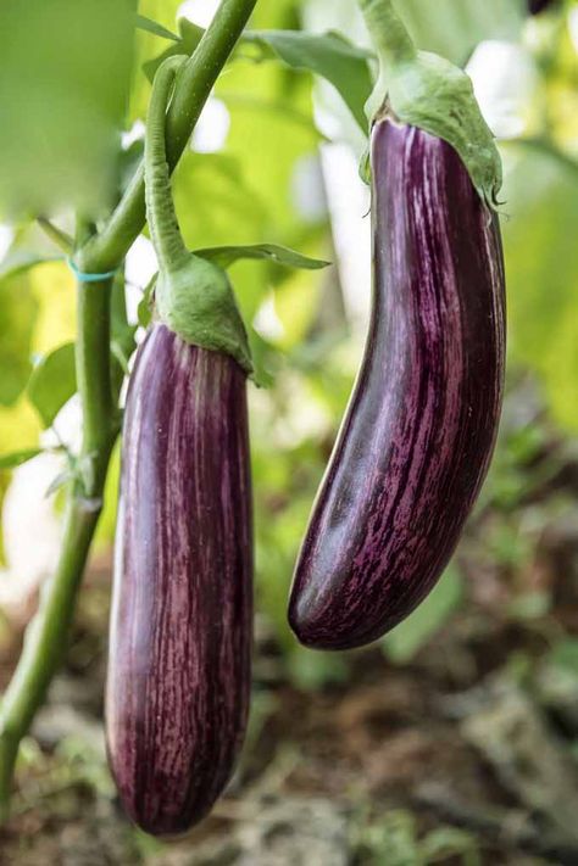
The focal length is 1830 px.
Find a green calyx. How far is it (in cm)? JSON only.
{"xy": [179, 268], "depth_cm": 59.8}
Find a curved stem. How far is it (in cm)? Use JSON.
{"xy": [160, 173], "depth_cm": 57.5}
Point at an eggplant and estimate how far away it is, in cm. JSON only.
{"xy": [410, 398], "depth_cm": 55.5}
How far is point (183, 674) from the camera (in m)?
0.622
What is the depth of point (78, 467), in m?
0.694
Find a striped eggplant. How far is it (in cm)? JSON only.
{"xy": [179, 532], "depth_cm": 61.4}
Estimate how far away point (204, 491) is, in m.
0.614
